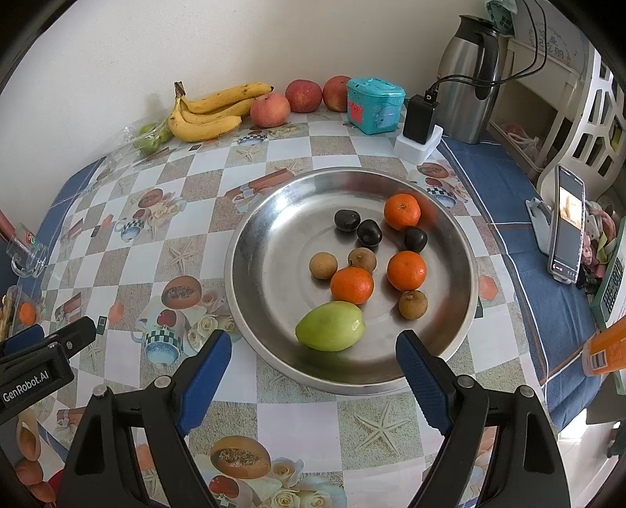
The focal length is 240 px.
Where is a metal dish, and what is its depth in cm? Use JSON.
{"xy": [272, 290], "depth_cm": 22.6}
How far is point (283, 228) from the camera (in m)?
0.258
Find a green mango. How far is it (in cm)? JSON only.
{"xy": [333, 325], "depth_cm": 17.2}
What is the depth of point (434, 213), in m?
0.232
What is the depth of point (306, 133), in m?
0.357
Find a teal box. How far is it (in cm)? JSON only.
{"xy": [375, 101], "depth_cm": 29.2}
